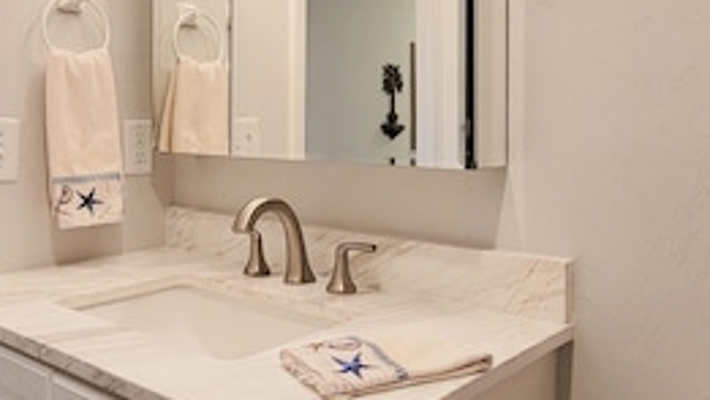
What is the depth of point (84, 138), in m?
1.453
